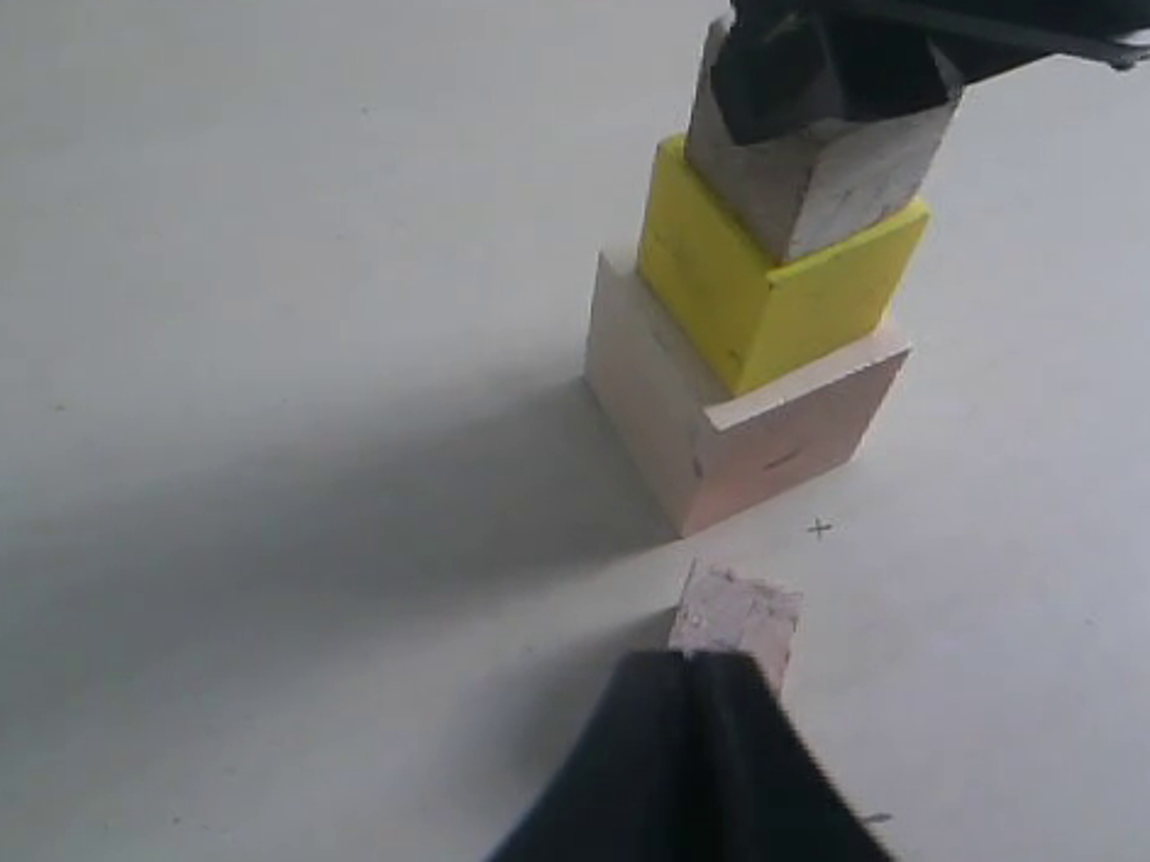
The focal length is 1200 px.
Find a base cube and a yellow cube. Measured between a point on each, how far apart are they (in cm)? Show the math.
Base cube: pixel (716, 452), depth ≈ 39.0 cm
Yellow cube: pixel (758, 316), depth ≈ 34.8 cm
Gap across the image ≈ 4.2 cm
Depth gap = 39.0 - 34.8 = 4.2 cm
Distance = sqrt(gap across the image^2 + depth gap^2) = sqrt(4.2^2 + 4.2^2) = 5.9 cm
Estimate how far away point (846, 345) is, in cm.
39.9
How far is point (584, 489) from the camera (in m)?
0.448
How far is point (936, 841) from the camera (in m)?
0.400
